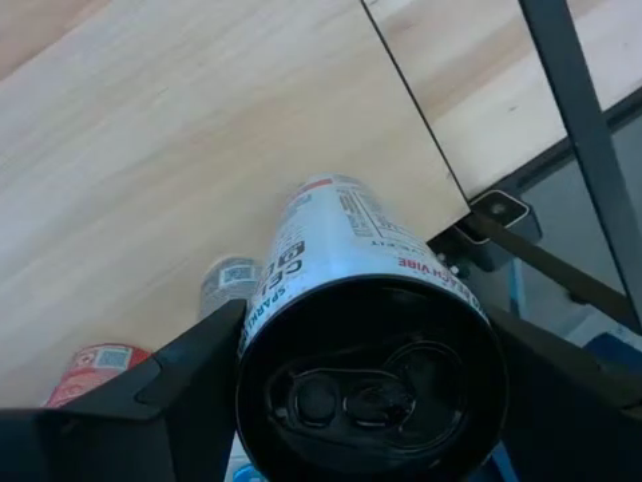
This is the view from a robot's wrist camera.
**Question:** Of pixel column 395, row 433 and pixel column 232, row 115, which has the smaller depth?
**Answer:** Pixel column 395, row 433

**Question:** Which has the lower depth value, the tall canned beverage located at column 361, row 351 or pixel column 166, row 20?
**Answer:** The tall canned beverage located at column 361, row 351

**Question:** How far does pixel column 121, row 32 lie from the point of view of this shot? Roughly is fine.
**Answer:** Roughly 205 mm

**Question:** What's the straight distance from the tall canned beverage located at column 361, row 351 over to pixel column 206, row 119? Roughly is fine.
**Answer:** Roughly 181 mm

**Question:** Tell me the distance from the viewpoint to pixel column 206, row 119. Roughly is fine.
**Answer:** Roughly 225 mm

**Question:** Can you tell me whether pixel column 479, row 259 or pixel column 202, row 190 is closer to the camera?
**Answer:** Pixel column 202, row 190

**Question:** How far is pixel column 395, row 433 located from pixel column 166, row 20? Roughly is fine.
**Answer:** Roughly 209 mm

